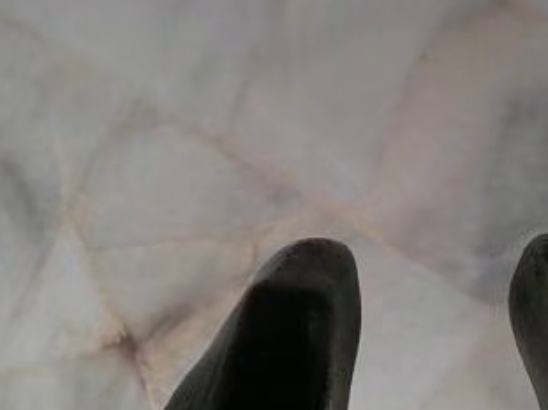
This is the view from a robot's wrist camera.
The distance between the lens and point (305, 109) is 68.1 centimeters.
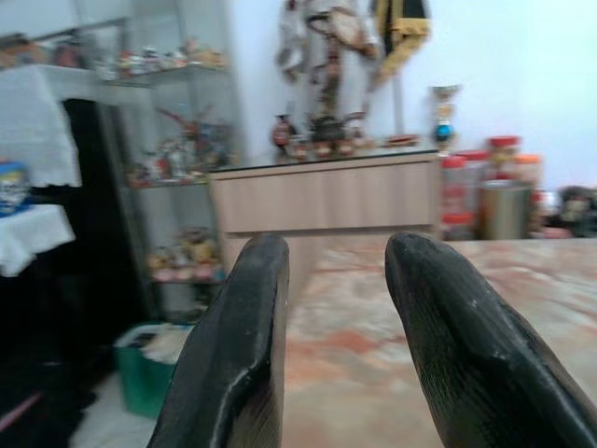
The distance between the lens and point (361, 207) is 88.3 centimeters.
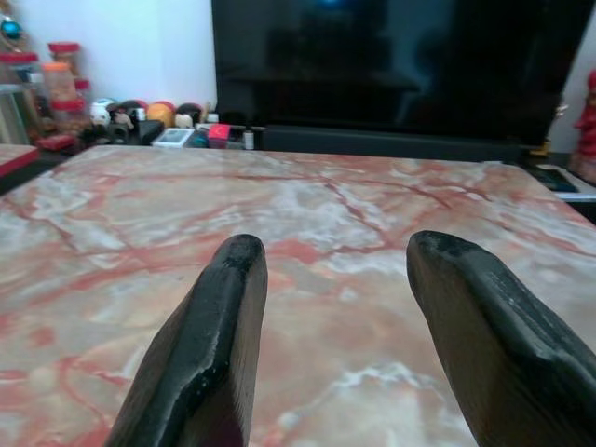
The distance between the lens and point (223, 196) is 55.9 centimeters.
